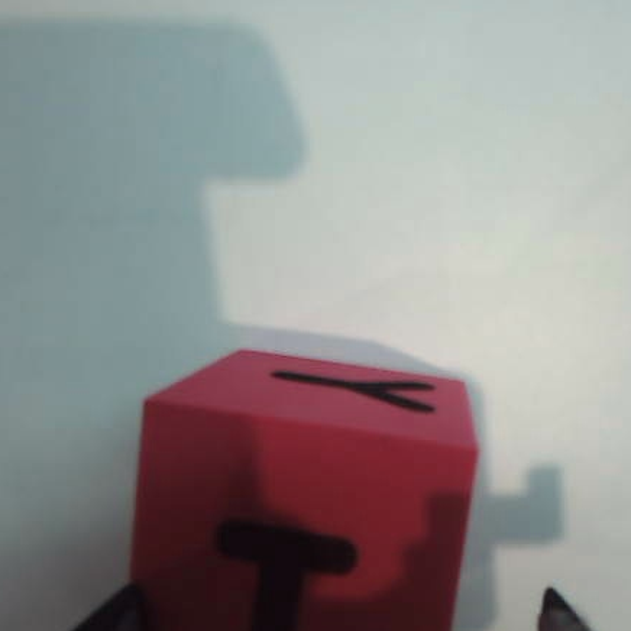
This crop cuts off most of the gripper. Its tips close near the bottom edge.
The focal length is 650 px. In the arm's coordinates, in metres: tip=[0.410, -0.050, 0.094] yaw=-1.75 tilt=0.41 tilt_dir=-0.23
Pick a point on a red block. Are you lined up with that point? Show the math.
Red block: at (308, 452)
Spot straight below the gripper: (339, 609)
Gap right in the picture ≈ -0.005 m
Gap up in the picture ≈ 0.022 m
Picture right, in the arm's axes = (cos(yaw), sin(yaw)) = (cos(-1.75), sin(-1.75)) = (-0.178, -0.984)
Picture up, in the arm's axes = (-sin(yaw), cos(yaw)) = (0.984, -0.178)
Move = gap right * picture right + gap up * picture up = -0.005 * (-0.178, -0.984) + 0.022 * (0.984, -0.178) = (0.023, 0.001) m
New position = tip + move = (0.410, -0.050) + (0.023, 0.001) = (0.433, -0.049) m
Length of the move = sqrt(0.023^2 + 0.001^2) = 0.023 m
Lined up (within 0.02 m)? 0.023 >= 0.02, so no
